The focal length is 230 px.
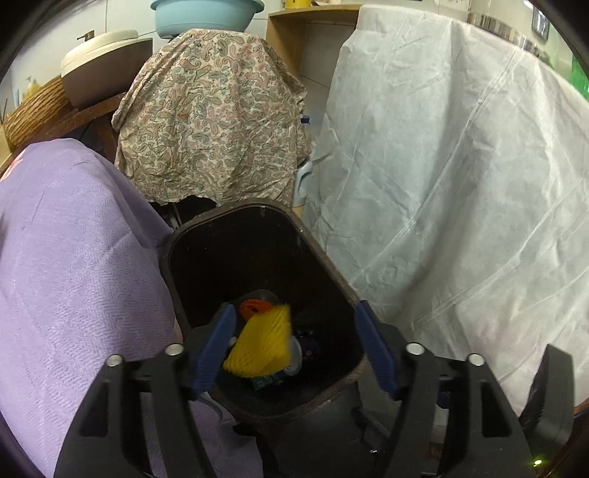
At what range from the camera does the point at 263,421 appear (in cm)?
18.1

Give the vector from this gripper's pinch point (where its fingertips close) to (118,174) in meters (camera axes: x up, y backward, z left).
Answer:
(0.115, -0.053, 0.195)

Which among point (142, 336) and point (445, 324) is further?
point (445, 324)

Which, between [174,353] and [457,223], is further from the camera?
[457,223]

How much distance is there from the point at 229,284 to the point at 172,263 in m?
0.216

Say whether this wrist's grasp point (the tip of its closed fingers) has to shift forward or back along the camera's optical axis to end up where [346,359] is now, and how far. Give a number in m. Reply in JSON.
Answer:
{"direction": "forward", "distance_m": 0.149}

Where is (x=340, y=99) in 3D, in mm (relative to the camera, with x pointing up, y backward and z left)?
(300, -382, -91)

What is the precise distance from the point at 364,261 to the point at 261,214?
24.4 cm

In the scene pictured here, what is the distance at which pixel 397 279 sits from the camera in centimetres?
40.5

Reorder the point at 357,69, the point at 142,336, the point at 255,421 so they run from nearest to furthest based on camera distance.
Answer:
1. the point at 142,336
2. the point at 255,421
3. the point at 357,69

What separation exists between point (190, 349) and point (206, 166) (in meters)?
0.622

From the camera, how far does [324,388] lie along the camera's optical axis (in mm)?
219

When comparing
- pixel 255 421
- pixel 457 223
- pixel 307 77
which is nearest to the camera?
pixel 255 421

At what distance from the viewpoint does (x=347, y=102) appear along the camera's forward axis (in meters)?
0.363

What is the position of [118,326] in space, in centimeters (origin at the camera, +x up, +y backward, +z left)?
(-3.8, -7.8, 8.4)

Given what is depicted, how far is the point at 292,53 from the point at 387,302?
41.65 inches

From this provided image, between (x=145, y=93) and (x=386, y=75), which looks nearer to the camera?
(x=386, y=75)

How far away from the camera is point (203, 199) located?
69.1 cm

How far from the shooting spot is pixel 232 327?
10.3cm

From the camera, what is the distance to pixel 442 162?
259 mm

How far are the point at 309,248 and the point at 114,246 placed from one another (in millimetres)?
250

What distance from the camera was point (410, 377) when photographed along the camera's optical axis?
2.39 inches

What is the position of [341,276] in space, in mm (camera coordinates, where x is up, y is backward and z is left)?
(-38, -289, -60)

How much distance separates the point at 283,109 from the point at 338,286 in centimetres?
53.4

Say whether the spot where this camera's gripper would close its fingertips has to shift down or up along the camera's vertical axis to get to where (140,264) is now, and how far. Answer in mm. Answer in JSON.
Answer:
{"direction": "up", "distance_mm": 23}

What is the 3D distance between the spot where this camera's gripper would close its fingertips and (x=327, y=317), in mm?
230

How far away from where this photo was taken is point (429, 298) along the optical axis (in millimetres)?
300
